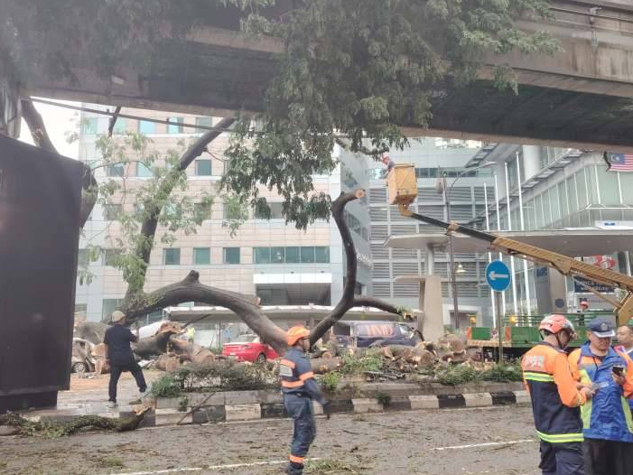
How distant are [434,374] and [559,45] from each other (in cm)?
708

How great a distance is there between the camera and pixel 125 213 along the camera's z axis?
18.4 m

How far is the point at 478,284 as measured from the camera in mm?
59613

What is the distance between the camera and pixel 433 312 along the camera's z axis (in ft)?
65.8

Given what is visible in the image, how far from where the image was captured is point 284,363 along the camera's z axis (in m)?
6.25

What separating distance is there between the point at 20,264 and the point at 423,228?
5676 cm

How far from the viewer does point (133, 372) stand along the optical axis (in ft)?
37.1

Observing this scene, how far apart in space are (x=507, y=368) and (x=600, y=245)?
2071 cm

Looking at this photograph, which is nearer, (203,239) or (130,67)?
(130,67)

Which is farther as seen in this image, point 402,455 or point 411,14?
point 411,14

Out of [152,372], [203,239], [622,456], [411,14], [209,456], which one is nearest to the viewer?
[622,456]

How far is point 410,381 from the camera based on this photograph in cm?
1265

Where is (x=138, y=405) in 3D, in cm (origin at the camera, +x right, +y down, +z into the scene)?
(-291, 276, 966)

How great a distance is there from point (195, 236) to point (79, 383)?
2587 cm

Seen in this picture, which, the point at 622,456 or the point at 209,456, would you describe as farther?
the point at 209,456

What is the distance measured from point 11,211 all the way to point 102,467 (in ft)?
16.8

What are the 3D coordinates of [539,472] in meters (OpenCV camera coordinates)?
(2.42, 2.56, 6.60)

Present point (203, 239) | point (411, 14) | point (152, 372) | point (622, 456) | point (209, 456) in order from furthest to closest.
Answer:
1. point (203, 239)
2. point (152, 372)
3. point (411, 14)
4. point (209, 456)
5. point (622, 456)

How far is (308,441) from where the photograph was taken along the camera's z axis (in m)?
6.02

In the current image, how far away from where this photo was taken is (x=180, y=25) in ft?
29.2

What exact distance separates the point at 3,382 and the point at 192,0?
677 centimetres

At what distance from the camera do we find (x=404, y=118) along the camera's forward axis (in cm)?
1164

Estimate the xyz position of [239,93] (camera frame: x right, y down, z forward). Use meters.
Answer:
(-1.56, -2.92, 12.08)
